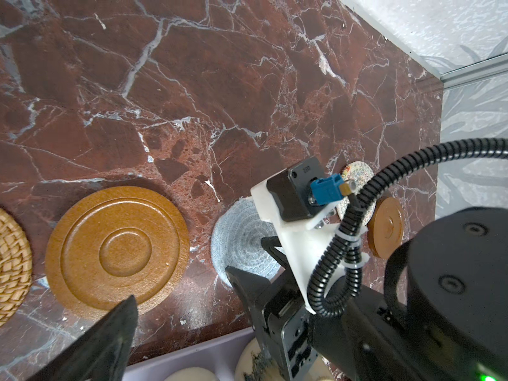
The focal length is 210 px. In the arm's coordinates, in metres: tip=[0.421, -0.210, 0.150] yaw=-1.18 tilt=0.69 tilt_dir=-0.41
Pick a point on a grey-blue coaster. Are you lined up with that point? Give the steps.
Grey-blue coaster: pixel (239, 230)
Spot straight below the gripper: (169, 246)
Gap right in the picture ≈ 0.079 m
Gap up in the picture ≈ 0.005 m
Picture right, in the arm's axes = (cos(yaw), sin(yaw)) = (cos(-1.18), sin(-1.18)) = (0.381, -0.925)
Picture up, in the arm's axes = (-sin(yaw), cos(yaw)) = (0.925, 0.381)
Move = gap right × picture right + gap up × picture up = 0.079 × (0.381, -0.925) + 0.005 × (0.925, 0.381) = (0.035, -0.071) m
Target = tip + move = (0.421, -0.210) + (0.035, -0.071) = (0.456, -0.281) m
Distance to move = √(0.035² + (-0.071)²) = 0.079 m
Lined up (within 0.02 m)? 0.079 ≥ 0.02, so no
